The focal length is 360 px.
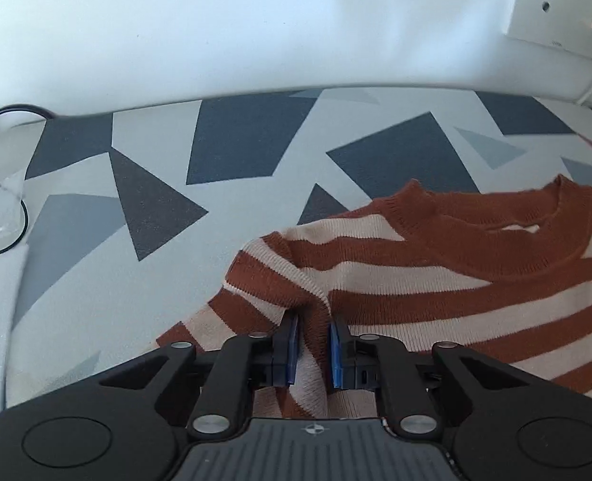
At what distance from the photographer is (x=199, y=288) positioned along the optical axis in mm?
190

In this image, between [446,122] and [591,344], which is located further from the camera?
[446,122]

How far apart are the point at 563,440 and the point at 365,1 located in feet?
1.039

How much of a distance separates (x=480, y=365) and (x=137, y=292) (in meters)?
0.177

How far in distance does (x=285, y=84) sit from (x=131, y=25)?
158 mm

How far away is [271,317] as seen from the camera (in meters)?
0.144

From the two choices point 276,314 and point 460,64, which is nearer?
point 276,314

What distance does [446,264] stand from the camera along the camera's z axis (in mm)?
183

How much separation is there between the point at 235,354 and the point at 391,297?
0.100 m

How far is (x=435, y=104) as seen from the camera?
11.29 inches

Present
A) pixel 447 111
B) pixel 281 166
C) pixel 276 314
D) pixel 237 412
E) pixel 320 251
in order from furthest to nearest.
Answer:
pixel 447 111
pixel 281 166
pixel 320 251
pixel 276 314
pixel 237 412

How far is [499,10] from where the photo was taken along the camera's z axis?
0.241 m

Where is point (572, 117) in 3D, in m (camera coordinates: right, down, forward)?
(0.303, -0.136, 0.285)

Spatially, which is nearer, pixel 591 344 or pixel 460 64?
pixel 591 344

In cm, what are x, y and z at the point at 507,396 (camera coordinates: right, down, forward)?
(4.5, 3.4, 6.1)

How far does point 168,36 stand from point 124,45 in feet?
0.146

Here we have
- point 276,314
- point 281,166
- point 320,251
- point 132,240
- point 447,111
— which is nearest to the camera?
point 276,314

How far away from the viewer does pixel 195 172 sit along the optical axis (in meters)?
0.245

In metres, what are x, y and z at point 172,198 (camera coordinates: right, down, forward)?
(-0.084, -0.028, 0.231)

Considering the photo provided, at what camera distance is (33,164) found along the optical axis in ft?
0.889

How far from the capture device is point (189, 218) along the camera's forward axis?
0.220 m

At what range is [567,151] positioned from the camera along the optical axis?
0.822 ft
